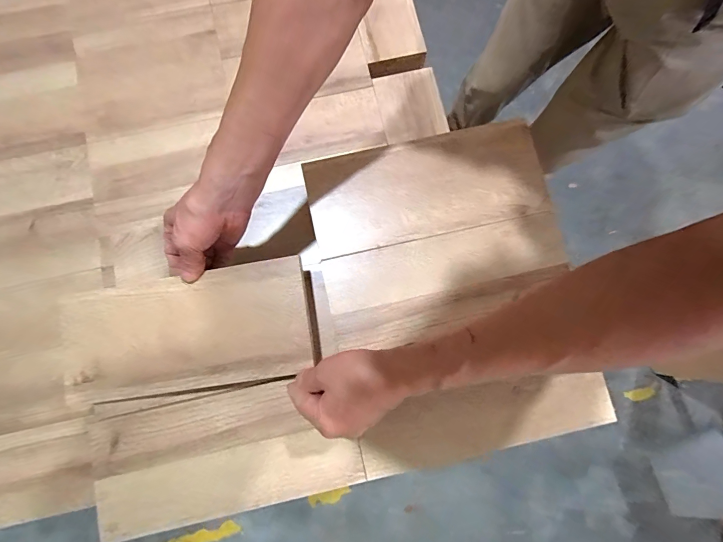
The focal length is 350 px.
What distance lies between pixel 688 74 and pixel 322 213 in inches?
19.62

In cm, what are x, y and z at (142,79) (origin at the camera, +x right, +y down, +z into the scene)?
(-47.5, -41.6, 75.5)

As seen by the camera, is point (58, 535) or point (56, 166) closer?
point (56, 166)

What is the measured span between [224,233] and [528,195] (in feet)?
1.230

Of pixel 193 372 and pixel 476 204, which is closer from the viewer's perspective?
pixel 193 372

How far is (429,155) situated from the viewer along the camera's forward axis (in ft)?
1.497

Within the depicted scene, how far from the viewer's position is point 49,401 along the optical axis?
2.074ft

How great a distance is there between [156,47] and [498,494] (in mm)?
1477

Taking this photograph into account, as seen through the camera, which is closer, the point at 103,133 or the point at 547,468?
the point at 103,133

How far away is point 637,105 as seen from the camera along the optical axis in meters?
0.494

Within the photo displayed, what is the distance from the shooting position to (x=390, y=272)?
0.431 m

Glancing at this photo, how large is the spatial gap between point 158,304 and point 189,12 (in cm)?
74.7

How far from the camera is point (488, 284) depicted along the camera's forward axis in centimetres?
43.6

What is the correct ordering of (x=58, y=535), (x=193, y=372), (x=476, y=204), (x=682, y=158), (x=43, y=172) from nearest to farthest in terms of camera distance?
(x=193, y=372), (x=476, y=204), (x=43, y=172), (x=58, y=535), (x=682, y=158)

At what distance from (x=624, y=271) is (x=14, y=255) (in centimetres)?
98.8

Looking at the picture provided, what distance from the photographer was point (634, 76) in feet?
1.549

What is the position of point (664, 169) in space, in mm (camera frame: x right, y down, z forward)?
(1107, -371, 1279)

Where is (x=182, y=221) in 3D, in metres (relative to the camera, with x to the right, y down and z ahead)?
(-0.178, -0.049, 0.343)

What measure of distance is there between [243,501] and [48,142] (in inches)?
32.22

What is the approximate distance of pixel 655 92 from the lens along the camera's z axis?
0.472m

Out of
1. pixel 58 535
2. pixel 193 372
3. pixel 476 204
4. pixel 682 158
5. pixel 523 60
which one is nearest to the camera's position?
pixel 193 372

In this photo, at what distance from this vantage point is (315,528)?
104.7 centimetres

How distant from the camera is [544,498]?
1.030 metres
